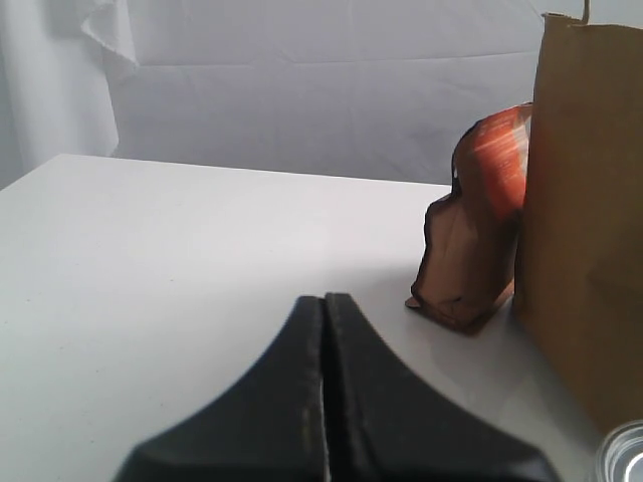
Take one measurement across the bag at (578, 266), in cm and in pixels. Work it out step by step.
Physical size ≈ 23.9 cm
Edges: (578, 20), (578, 400)
Apparent size = 400 - 20 = 380 px
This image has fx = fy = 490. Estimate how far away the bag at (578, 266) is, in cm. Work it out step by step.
Distance from the camera = focal length × physical size / apparent size = 490 × 23.9 / 380 = 30.8 cm
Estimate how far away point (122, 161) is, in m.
0.694
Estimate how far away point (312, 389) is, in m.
0.076
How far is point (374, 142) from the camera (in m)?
0.884
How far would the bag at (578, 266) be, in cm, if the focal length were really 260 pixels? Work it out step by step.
Distance from the camera = focal length × physical size / apparent size = 260 × 23.9 / 380 = 16.4 cm
